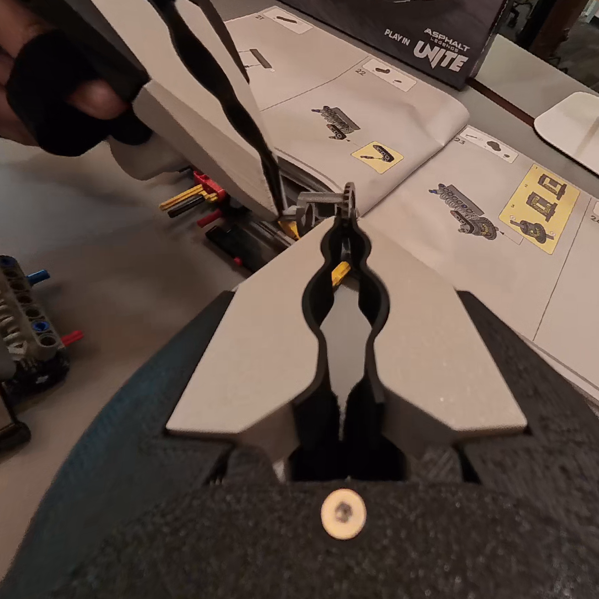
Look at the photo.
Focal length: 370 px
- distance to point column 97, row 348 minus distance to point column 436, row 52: -15 cm
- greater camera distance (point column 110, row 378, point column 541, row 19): point column 541, row 19
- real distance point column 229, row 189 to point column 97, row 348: 10 cm
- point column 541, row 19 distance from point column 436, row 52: 134 cm
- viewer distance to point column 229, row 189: 15 cm
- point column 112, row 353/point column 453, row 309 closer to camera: point column 453, row 309
